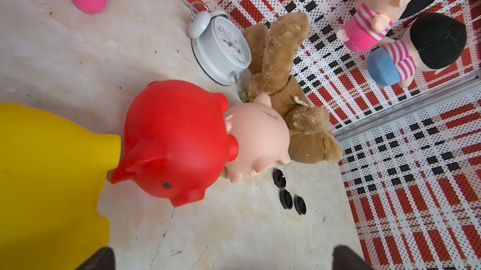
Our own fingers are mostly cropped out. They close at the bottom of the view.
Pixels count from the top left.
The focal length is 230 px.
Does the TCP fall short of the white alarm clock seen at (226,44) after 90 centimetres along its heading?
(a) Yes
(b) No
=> (b) No
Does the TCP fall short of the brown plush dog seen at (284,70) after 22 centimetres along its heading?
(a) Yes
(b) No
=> (a) Yes
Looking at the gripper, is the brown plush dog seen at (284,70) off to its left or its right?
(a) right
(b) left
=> (a) right
